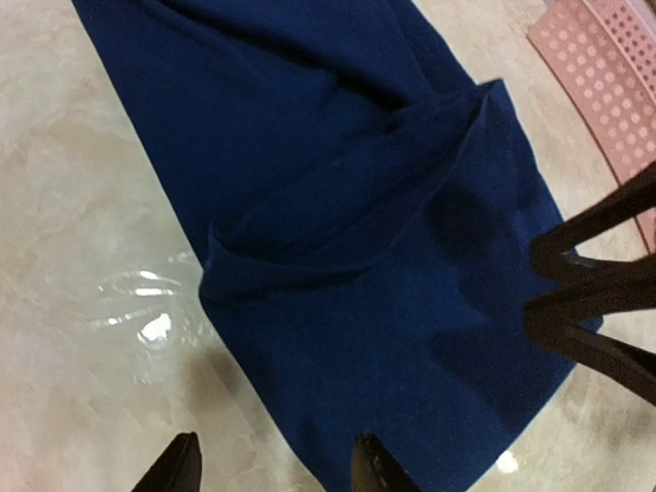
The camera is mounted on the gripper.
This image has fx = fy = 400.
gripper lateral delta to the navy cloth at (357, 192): right by 4.3 centimetres
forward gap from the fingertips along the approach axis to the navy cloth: 13.9 centimetres
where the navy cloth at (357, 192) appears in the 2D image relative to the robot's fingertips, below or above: above
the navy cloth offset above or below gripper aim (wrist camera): up by 2.5 centimetres
